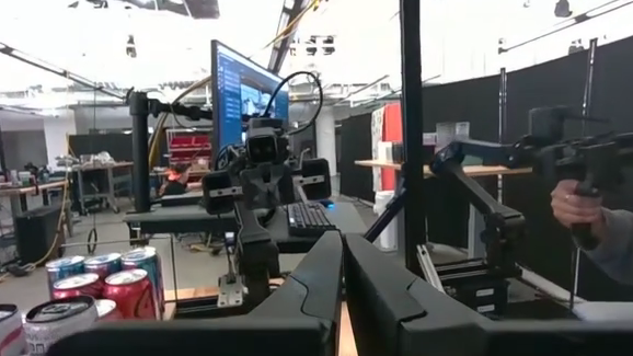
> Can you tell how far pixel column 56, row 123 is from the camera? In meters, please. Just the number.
5.093
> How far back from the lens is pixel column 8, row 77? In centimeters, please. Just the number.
469.7
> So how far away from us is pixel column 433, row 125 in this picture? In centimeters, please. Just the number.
362.6
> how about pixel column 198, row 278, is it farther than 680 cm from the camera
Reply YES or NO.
NO.
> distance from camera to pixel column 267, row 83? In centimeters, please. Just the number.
143.0
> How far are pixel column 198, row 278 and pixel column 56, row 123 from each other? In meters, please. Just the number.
3.724
